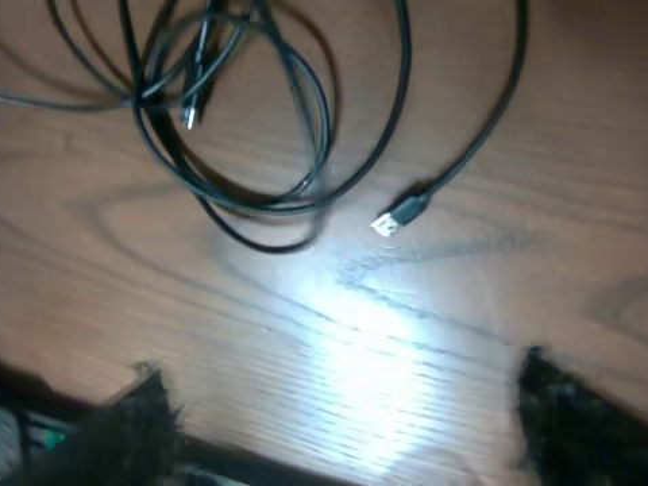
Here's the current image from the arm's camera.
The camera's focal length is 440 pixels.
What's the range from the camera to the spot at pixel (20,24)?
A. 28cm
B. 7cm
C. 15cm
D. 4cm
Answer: A. 28cm
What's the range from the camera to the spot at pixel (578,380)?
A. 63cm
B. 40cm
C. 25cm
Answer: C. 25cm
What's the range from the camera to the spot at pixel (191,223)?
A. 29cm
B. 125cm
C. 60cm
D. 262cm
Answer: A. 29cm
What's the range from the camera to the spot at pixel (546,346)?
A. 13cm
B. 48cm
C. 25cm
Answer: C. 25cm
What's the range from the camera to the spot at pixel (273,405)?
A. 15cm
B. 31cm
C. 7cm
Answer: B. 31cm
